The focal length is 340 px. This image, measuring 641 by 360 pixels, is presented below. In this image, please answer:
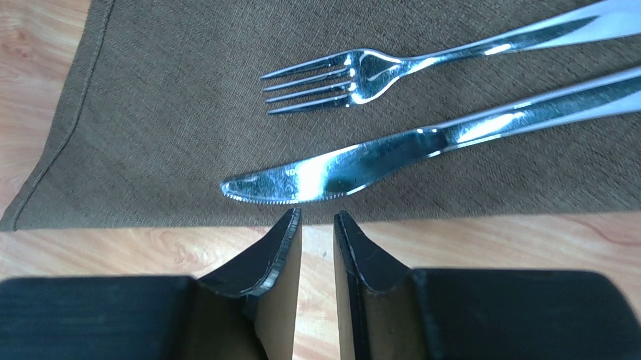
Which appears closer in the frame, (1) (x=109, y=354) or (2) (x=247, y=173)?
(1) (x=109, y=354)

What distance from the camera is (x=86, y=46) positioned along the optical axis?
7.53 inches

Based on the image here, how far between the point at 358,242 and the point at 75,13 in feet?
0.69

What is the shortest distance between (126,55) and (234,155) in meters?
0.08

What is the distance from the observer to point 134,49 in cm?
18.2

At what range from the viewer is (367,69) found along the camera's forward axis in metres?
0.14

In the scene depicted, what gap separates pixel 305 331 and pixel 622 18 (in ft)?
0.67

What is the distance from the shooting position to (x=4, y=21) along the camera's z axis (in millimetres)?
209

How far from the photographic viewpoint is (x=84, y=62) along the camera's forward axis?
0.20 m

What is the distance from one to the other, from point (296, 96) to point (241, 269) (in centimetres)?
9.5

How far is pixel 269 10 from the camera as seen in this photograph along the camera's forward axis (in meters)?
0.15

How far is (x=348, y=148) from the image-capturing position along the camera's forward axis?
15.7 cm

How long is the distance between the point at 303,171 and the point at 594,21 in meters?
0.12

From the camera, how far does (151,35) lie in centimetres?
17.7

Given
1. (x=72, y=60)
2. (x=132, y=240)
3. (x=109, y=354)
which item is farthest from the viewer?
(x=132, y=240)

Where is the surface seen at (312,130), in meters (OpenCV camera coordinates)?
(-0.004, -0.024, 0.163)

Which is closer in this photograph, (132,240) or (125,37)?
(125,37)

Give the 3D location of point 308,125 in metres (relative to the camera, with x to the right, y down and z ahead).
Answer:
(-0.006, -0.026, 0.163)

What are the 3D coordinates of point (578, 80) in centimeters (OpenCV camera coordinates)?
(9.5, -3.7, 12.4)

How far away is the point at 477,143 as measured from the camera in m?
0.14

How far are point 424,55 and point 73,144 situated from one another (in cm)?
21.7

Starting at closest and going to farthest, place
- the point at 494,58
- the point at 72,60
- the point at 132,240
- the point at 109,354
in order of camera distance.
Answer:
the point at 109,354 → the point at 494,58 → the point at 72,60 → the point at 132,240
